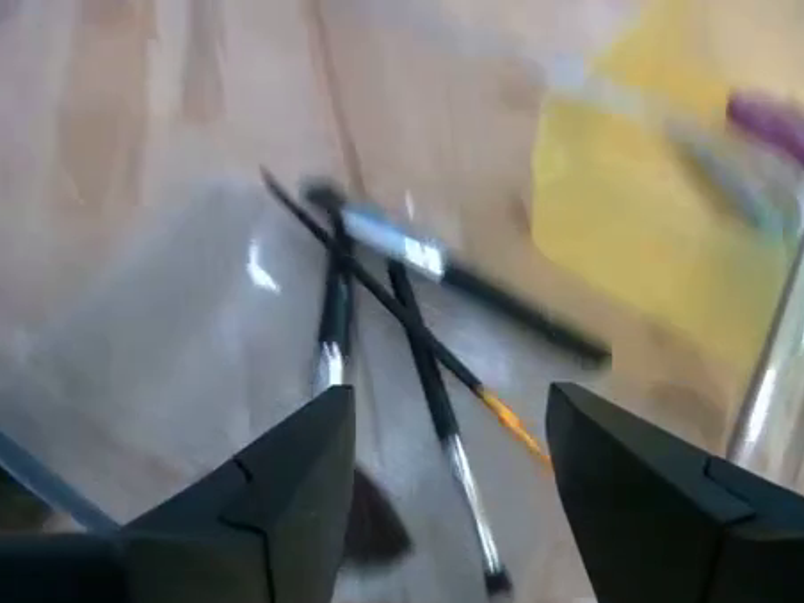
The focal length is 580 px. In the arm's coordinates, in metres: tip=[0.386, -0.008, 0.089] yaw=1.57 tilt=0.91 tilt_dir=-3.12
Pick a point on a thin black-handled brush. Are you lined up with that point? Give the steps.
Thin black-handled brush: at (497, 584)
Where the gripper would land if lowered straight down: (451, 531)
Gap right in the image ≈ 0.014 m
Gap up in the image ≈ -0.017 m
Image right, in the arm's axes = (cos(yaw), sin(yaw)) = (cos(1.57), sin(1.57)) = (0.001, 1.000)
Image up, in the arm's axes = (-sin(yaw), cos(yaw)) = (-1.000, 0.001)
Move = gap right · image right + gap up · image up = 0.014 · (0.001, 1.000) + (-0.017) · (-1.000, 0.001) = (0.017, 0.014) m
Goal = tip + move = (0.386, -0.008) + (0.017, 0.014) = (0.403, 0.006) m
Distance to move = √(0.017² + 0.014²) = 0.022 m
Lined up (within 0.02 m)? 0.022 ≥ 0.02, so no
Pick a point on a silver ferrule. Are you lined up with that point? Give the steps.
Silver ferrule: at (374, 232)
Where the gripper would land if lowered straight down: (451, 531)
Gap right in the image ≈ -0.030 m
Gap up in the image ≈ 0.126 m
Image right, in the arm's axes = (cos(yaw), sin(yaw)) = (cos(1.57), sin(1.57)) = (0.001, 1.000)
Image up, in the arm's axes = (-sin(yaw), cos(yaw)) = (-1.000, 0.001)
Move = gap right · image right + gap up · image up = -0.030 · (0.001, 1.000) + 0.126 · (-1.000, 0.001) = (-0.126, -0.030) m
Goal = tip + move = (0.386, -0.008) + (-0.126, -0.030) = (0.260, -0.038) m
Distance to move = √((-0.126)² + (-0.030)²) = 0.130 m
Lined up (within 0.02 m)? 0.130 ≥ 0.02, so no
